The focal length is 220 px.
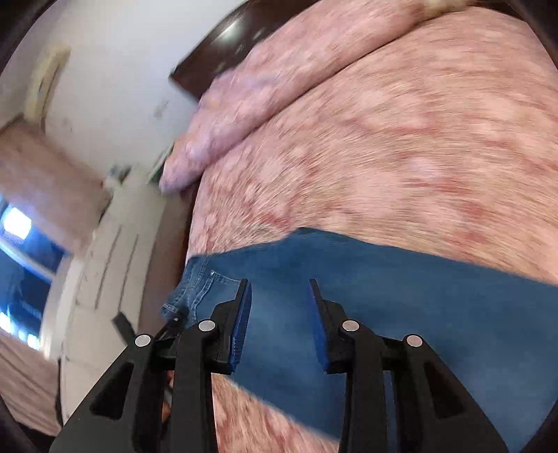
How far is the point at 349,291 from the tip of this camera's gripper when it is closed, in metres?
0.133

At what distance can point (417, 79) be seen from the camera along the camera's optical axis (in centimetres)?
30.2

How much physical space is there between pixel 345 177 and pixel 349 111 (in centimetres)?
19.6

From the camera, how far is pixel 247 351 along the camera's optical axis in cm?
28.2

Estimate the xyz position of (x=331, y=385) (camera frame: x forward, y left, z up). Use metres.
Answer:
(0.185, -0.057, -0.165)

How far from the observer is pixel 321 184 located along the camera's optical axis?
35.5 cm

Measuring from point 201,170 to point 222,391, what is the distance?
2.643 feet

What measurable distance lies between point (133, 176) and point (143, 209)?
423mm

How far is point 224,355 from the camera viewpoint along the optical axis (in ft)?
0.231

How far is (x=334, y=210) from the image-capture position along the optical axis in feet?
1.014

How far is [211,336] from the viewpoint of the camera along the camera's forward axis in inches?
3.04

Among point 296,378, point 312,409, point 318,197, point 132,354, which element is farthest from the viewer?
point 318,197

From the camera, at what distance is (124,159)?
165.4 cm

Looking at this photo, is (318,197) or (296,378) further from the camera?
(318,197)

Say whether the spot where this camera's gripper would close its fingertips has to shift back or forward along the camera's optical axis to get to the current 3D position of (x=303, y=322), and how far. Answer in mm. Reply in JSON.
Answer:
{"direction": "forward", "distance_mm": 121}

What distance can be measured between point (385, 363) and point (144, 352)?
95 mm

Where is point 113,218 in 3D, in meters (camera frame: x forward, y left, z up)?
(1.362, 1.347, 0.122)

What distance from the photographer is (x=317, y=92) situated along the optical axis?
0.549 metres

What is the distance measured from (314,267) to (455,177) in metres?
0.225

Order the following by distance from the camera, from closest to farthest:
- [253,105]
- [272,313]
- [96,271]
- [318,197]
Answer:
[272,313] < [318,197] < [253,105] < [96,271]

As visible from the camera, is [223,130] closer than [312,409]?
No

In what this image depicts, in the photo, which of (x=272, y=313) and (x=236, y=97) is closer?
(x=272, y=313)

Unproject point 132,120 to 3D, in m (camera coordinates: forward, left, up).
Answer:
(1.409, 1.330, 1.027)

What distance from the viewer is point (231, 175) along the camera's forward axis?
2.087 ft

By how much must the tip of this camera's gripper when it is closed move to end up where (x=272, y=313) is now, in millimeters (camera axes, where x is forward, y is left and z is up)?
(160, 10, -77)

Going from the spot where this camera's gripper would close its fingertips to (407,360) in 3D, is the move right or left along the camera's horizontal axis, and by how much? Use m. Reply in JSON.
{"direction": "right", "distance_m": 0.047}

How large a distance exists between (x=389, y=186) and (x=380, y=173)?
0.032m
